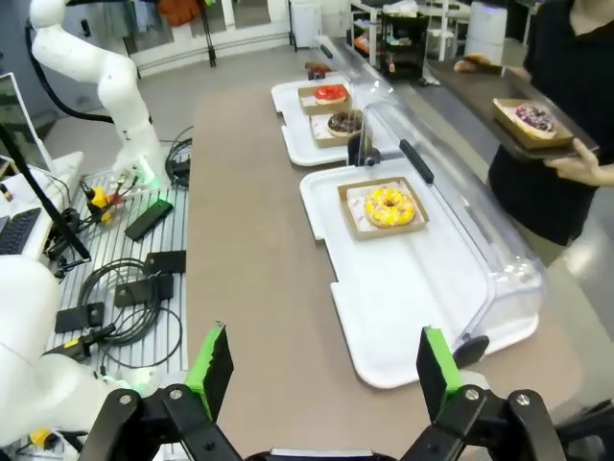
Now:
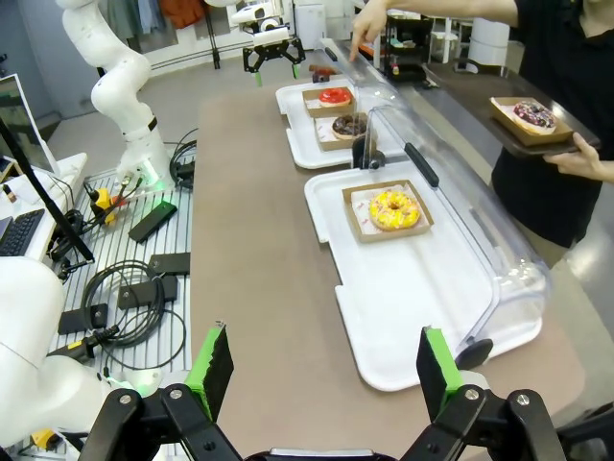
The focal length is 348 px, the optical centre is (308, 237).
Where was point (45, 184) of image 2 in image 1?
[42, 183]
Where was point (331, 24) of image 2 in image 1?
[327, 22]
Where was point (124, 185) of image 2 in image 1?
[120, 184]
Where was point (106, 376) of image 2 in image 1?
[103, 374]
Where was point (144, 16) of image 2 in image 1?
[140, 15]
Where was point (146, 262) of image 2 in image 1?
[142, 260]
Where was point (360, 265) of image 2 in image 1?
[355, 262]
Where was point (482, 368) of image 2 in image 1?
[478, 365]
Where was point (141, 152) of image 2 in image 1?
[137, 150]
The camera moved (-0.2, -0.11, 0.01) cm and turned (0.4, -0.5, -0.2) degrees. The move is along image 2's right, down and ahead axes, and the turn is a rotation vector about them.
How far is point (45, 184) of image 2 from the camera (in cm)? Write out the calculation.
Same point in image 1: (42, 183)
Lens distortion: too large to triangulate
Estimated depth: about 95.4 cm
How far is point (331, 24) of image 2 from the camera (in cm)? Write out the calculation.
Same point in image 1: (327, 22)
Lens distortion: too large to triangulate
Estimated depth: about 375.1 cm
